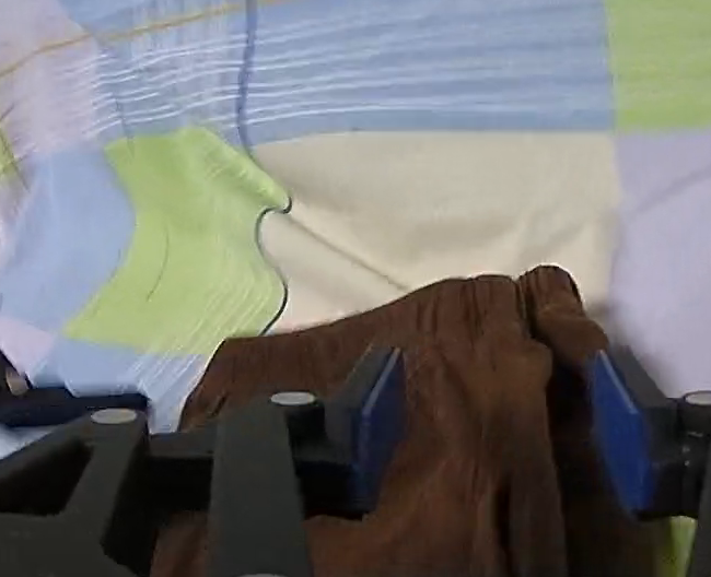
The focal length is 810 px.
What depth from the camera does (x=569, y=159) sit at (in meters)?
0.30

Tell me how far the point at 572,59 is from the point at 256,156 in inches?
7.02

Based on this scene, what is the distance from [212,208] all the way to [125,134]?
9.1 centimetres

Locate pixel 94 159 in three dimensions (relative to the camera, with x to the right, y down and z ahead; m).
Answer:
(-0.176, -0.081, 0.523)

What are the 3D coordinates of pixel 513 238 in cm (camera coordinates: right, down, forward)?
(6.1, -1.9, 31.0)

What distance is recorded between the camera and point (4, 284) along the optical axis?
1.779ft

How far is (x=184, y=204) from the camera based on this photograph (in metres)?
0.47

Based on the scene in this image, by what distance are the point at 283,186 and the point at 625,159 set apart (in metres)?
0.18

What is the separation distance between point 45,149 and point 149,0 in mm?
189

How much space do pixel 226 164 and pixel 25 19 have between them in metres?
0.22

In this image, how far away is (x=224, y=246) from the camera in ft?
1.43

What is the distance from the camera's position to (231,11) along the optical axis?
390mm

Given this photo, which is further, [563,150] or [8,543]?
[563,150]

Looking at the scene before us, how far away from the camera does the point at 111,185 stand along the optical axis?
516 mm

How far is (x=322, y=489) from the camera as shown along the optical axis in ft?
0.33

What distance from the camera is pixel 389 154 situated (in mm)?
353

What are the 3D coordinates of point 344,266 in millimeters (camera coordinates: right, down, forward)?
(-5, -10, 361)

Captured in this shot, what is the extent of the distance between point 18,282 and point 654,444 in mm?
517

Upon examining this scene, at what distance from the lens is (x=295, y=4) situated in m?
0.36
